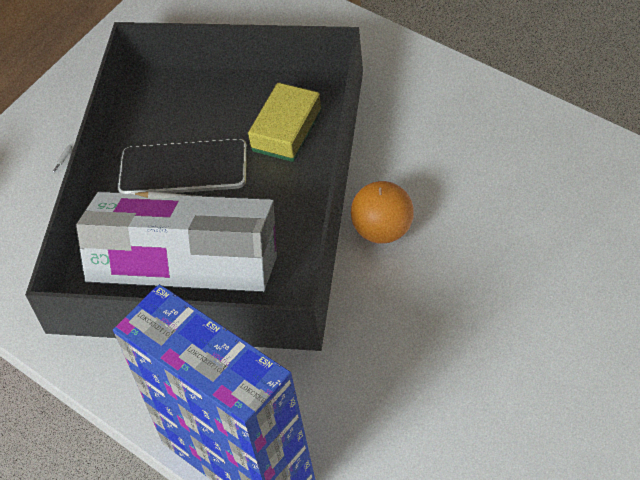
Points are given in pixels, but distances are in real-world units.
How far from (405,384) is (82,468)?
34.77 inches

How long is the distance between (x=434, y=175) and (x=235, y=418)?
1.630 feet

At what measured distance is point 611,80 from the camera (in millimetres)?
2315

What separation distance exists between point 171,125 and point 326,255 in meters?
0.316

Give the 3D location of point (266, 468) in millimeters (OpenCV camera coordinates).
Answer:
(-46, 197, 1038)

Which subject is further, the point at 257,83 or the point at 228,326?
the point at 257,83

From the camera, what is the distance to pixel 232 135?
1.429 meters

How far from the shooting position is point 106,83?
1.430 meters

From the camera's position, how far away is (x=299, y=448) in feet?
3.529

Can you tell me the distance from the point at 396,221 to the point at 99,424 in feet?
1.226

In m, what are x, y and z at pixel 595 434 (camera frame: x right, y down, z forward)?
(0.265, 0.187, 1.157)

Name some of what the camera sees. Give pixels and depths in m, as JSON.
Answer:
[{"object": "phone", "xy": [184, 167], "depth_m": 1.395}, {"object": "sponge", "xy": [285, 122], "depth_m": 1.388}]

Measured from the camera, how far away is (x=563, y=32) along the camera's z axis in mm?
2403

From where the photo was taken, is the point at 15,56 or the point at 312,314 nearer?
the point at 312,314

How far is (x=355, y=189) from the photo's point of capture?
53.77 inches

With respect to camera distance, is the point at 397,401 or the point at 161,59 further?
the point at 161,59

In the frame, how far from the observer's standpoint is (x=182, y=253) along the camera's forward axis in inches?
49.14

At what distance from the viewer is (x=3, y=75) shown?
146.5cm
